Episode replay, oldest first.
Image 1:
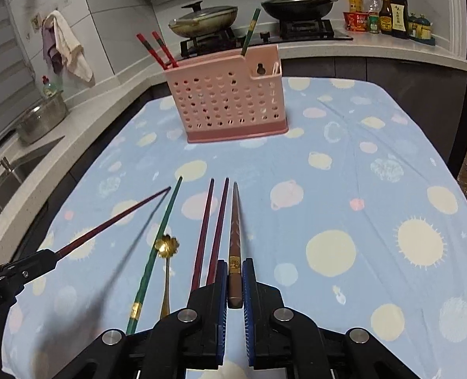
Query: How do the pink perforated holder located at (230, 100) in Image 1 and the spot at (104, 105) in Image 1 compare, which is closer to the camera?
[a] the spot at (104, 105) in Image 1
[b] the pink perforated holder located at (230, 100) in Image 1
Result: b
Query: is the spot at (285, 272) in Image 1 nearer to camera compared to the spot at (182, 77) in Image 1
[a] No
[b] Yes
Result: b
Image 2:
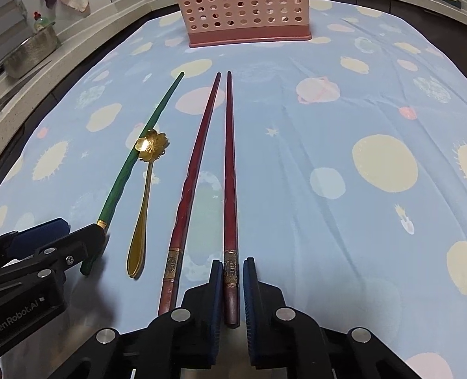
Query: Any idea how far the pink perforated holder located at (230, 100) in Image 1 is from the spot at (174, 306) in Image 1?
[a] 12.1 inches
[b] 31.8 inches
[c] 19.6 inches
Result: a
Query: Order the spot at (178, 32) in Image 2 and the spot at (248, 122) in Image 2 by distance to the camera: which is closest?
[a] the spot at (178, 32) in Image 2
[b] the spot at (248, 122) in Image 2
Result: b
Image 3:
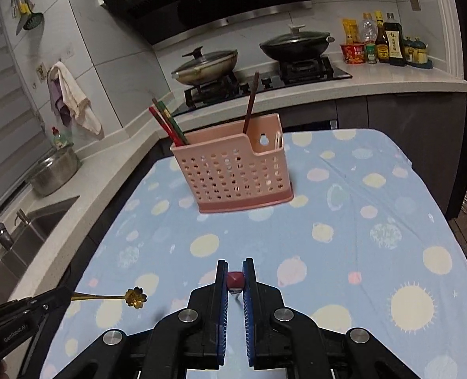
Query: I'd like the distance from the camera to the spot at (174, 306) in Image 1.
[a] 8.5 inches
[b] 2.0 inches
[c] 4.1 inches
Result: a
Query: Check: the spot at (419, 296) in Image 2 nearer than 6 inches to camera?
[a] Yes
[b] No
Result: a
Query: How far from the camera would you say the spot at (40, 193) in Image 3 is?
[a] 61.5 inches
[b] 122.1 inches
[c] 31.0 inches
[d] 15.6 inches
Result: c
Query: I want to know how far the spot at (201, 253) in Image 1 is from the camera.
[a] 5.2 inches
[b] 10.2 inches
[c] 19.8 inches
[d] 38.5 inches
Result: b
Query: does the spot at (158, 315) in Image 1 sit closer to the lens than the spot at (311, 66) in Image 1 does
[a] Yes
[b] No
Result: a
